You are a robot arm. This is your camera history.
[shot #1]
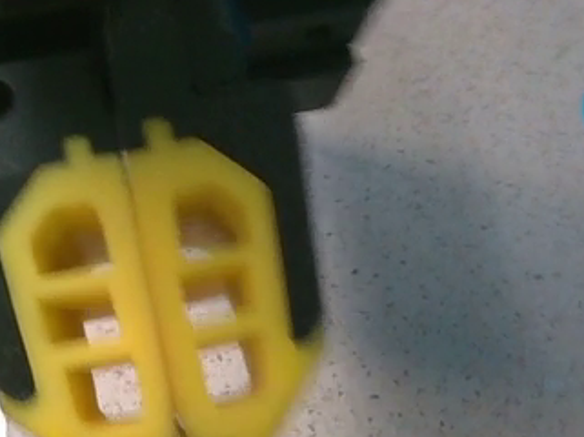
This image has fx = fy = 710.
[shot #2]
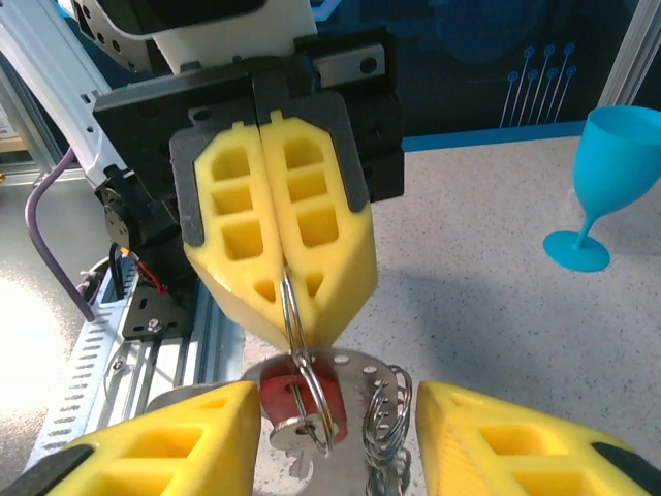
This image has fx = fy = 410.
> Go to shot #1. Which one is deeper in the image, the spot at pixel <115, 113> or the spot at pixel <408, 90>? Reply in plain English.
Comparing how far the spot at pixel <408, 90> and the spot at pixel <115, 113> are from the camera, the farther is the spot at pixel <408, 90>.
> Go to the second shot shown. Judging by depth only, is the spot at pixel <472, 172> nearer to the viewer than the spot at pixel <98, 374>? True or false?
False.
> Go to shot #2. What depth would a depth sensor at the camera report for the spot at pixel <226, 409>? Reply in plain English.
The spot at pixel <226, 409> sits 7.6cm from the camera.
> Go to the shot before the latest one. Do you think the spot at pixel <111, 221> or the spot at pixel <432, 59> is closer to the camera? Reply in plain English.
Of the spot at pixel <111, 221> and the spot at pixel <432, 59>, the one in front from the camera's view is the spot at pixel <111, 221>.
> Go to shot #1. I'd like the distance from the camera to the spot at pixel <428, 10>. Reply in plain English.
The spot at pixel <428, 10> sits 53.9cm from the camera.
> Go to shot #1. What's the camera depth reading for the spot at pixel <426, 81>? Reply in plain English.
Looking through the camera, the spot at pixel <426, 81> is about 49.9cm away.
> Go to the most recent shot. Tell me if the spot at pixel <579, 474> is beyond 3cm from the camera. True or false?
True.
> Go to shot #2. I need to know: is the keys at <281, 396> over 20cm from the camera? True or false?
False.
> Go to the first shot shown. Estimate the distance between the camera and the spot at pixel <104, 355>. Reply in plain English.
The range from the camera to the spot at pixel <104, 355> is 10.2cm.
